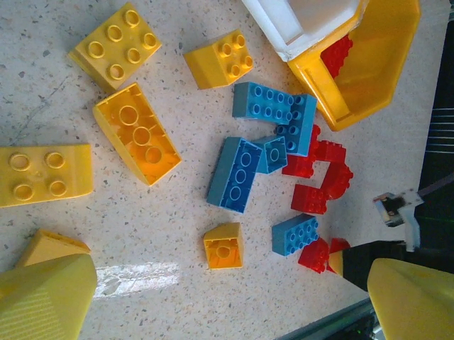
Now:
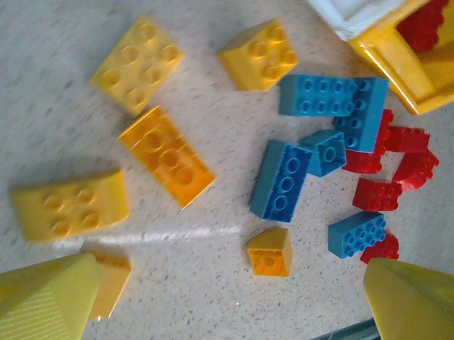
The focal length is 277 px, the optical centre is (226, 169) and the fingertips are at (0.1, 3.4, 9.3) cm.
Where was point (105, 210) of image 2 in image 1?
[72, 179]
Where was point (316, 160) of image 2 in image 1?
[264, 158]
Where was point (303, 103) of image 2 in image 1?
[255, 105]
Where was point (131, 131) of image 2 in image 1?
[108, 102]
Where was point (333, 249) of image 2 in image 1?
[277, 248]
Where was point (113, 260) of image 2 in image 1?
[70, 241]
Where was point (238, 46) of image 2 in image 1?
[207, 46]
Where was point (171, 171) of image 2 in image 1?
[141, 147]
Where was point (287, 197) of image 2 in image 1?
[241, 189]
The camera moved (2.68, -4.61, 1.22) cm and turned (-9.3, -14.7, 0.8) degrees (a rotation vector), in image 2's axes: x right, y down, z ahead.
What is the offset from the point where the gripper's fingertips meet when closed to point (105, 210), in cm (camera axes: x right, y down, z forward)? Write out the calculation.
In image 1: (72, 179)
Lens distortion: small
Without the rotation = (72, 179) rotated by (9.3, 14.7, -0.8) degrees = (154, 136)
Parallax in y = 136 − 210 = -74 px
Pixels from centre = 136 − 169 = -33 px
Depth = (focal length × move down − pixels from centre × move ahead) ÷ parallax = (277 × (-4.61) − (-33) × 1.22) ÷ (-74) = (-1276.97 − (-40.26)) ÷ (-74) = -1236.71 ÷ (-74) = 16.7 cm
Right of the camera = (x − centre x) × depth ÷ focal length = (105 − 226) × 16.7 ÷ 277 = -7.3 cm
Down from the camera = (y − centre y) × depth ÷ focal length = (210 − 169) × 16.7 ÷ 277 = 2.5 cm
From the fingertips = (right, down, depth) − fingertips = (-7.3, 2.5, 16.7) − (0.1, 3.4, 9.3) = (-7.4, -0.9, 7.4) cm
Between the fingers? no
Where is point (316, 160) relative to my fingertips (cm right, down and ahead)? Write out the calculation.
In image 1: (264, 158)
Lens distortion: small
Without the rotation = (264, 158) rotated by (9.3, 14.7, -0.8) degrees = (342, 108)
Parallax in y = 108 − 160 = -52 px
Pixels from centre = 108 − 169 = -61 px
Depth = (focal length × move down − pixels from centre × move ahead) ÷ parallax = (277 × (-4.61) − (-61) × 1.22) ÷ (-52) = (-1276.97 − (-74.42)) ÷ (-52) = -1202.55 ÷ (-52) = 23.1 cm
Right of the camera = (x − centre x) × depth ÷ focal length = (316 − 226) × 23.1 ÷ 277 = 7.5 cm
Down from the camera = (y − centre y) × depth ÷ focal length = (160 − 169) × 23.1 ÷ 277 = -0.8 cm
From the fingertips = (right, down, depth) − fingertips = (7.5, -0.8, 23.1) − (0.1, 3.4, 9.3) = (7.4, -4.2, 13.8) cm
Between the fingers? no
